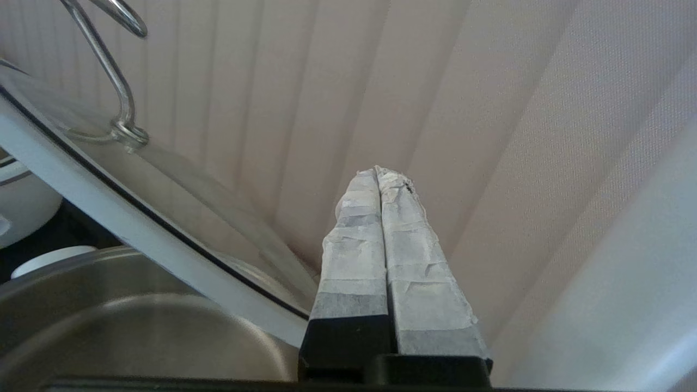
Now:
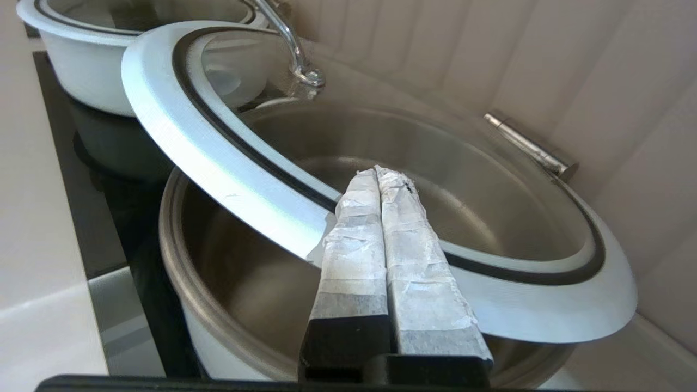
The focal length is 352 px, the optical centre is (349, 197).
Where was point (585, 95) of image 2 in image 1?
[330, 229]
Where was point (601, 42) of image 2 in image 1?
[330, 194]
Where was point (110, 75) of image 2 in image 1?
out of view
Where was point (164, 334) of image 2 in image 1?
out of view
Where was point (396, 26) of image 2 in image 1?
[190, 155]
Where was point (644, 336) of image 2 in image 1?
out of view
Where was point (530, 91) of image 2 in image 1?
[296, 222]
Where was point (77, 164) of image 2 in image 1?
out of view
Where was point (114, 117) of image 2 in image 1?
out of view
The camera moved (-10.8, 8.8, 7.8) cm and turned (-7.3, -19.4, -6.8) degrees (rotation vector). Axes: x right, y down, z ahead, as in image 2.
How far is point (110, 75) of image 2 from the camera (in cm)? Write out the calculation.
Same point in image 1: out of view, so can't triangulate
Depth ≈ 45.0 cm
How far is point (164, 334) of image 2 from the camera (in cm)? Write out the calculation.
Same point in image 1: out of view, so can't triangulate
Depth ≈ 28.8 cm
